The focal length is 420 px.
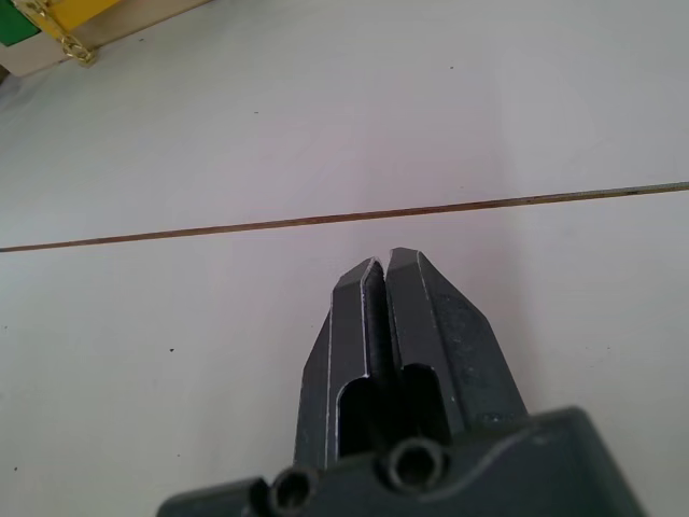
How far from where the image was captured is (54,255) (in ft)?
0.661

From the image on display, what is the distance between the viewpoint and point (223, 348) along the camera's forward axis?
0.130 metres

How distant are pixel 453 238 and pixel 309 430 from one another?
0.073m

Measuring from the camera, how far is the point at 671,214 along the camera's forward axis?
10.0 cm

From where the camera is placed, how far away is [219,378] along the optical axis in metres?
0.125

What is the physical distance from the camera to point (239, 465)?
10.8cm

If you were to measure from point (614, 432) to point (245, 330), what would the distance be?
0.097m

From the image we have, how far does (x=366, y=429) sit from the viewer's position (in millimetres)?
65

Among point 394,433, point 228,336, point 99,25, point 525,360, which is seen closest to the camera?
point 394,433

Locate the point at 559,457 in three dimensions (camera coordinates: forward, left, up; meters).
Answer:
(0.047, -0.024, -0.023)

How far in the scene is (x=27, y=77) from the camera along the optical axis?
0.347 m

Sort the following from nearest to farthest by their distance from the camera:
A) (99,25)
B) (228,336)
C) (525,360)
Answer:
1. (525,360)
2. (228,336)
3. (99,25)

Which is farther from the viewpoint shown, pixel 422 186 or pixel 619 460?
pixel 422 186

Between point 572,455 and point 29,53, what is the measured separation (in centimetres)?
43.3

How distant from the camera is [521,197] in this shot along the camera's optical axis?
117 millimetres

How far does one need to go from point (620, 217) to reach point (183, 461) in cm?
13.2

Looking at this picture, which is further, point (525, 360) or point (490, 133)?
point (490, 133)

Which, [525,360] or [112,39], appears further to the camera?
[112,39]

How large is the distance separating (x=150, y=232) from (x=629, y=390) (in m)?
0.173

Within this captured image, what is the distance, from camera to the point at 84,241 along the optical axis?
0.196 m

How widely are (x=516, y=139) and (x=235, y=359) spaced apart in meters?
0.107

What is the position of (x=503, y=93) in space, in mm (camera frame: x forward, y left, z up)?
(138, -52, 53)

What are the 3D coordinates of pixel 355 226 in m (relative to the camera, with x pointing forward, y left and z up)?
(0.135, -0.004, 0.009)
